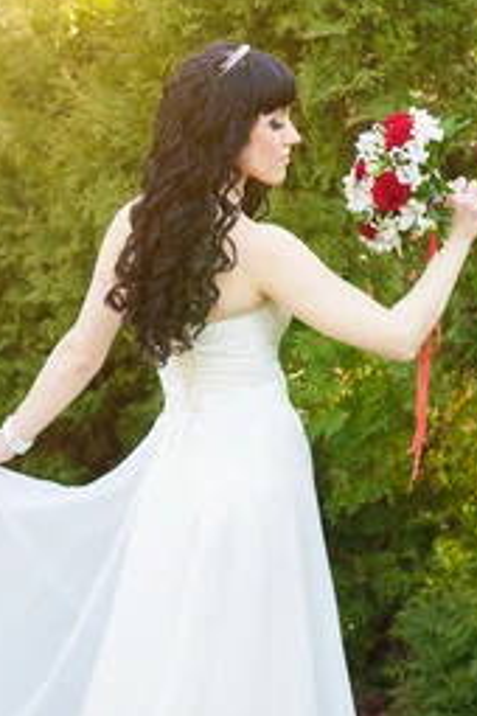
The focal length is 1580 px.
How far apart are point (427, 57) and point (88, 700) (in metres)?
2.40

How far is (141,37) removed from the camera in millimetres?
5642

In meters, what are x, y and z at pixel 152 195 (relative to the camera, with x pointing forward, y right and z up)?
(4.11, -0.22, 0.43)

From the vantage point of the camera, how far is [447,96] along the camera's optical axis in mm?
5285

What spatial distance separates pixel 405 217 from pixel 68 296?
212 centimetres

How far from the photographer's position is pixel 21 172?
6144mm

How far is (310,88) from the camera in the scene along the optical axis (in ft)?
17.2

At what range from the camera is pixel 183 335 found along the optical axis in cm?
407

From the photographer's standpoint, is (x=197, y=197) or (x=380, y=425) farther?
(x=380, y=425)

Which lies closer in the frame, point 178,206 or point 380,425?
point 178,206

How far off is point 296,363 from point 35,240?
1166 millimetres

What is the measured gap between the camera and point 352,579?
568 cm

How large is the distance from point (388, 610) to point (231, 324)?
1.91 meters

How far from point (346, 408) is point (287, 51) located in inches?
49.4

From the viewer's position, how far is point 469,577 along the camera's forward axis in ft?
17.3

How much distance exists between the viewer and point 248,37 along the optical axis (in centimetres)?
546

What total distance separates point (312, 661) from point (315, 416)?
4.01ft

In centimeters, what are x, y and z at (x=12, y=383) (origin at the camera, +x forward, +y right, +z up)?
(636, -91, -10)

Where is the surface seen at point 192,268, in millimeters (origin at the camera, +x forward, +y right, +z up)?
(4040, -119, 231)

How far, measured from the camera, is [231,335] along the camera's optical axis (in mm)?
4133
